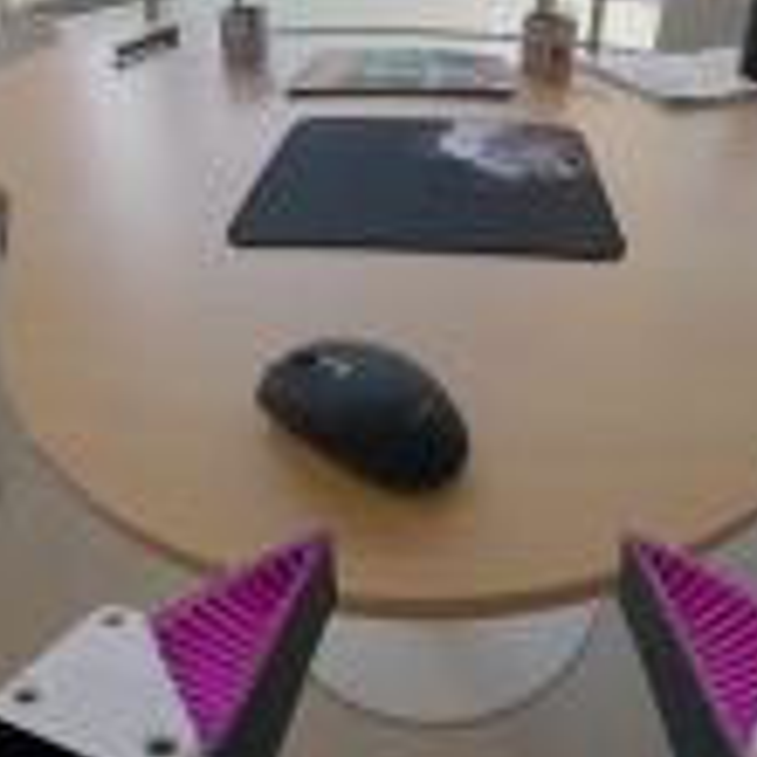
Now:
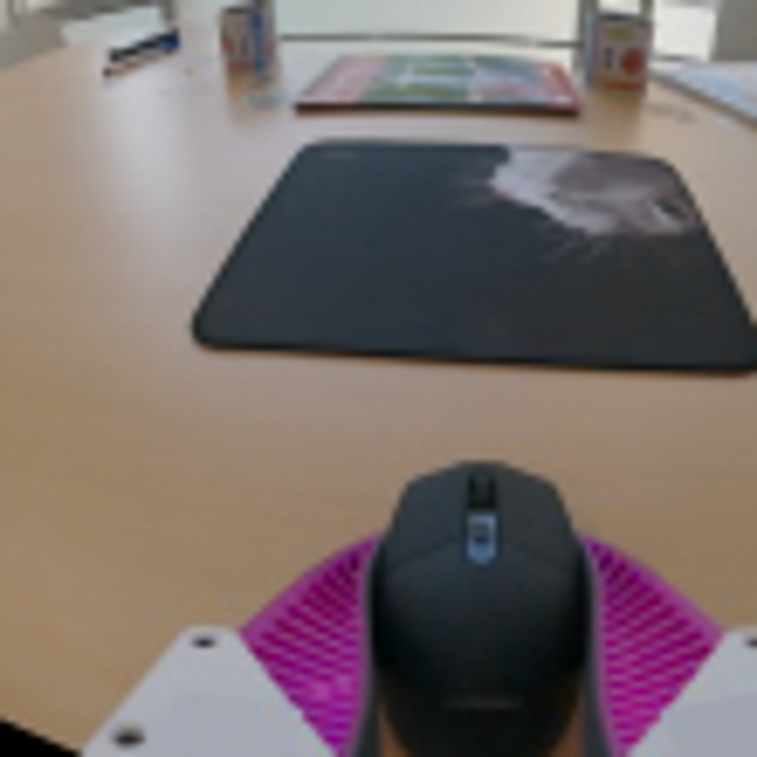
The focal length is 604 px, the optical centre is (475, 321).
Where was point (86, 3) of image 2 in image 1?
[64, 2]
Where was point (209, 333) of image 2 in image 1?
[243, 237]
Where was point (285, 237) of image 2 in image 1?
[288, 180]
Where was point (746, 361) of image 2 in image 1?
[608, 251]
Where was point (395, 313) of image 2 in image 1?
[368, 223]
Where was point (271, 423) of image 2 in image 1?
[287, 284]
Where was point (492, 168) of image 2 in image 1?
[438, 134]
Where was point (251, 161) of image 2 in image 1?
[256, 132]
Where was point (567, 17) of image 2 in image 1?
[525, 13]
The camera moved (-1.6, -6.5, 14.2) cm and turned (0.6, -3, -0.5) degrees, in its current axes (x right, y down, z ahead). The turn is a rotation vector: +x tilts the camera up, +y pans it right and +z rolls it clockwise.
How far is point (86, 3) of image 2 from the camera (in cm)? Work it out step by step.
Same point in image 1: (64, 2)
Lens distortion: too large to triangulate
Depth by eye ≈ 185.2 cm
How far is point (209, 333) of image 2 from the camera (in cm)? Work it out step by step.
Same point in image 1: (243, 237)
Lens distortion: too large to triangulate
Depth by eye ≈ 28.4 cm
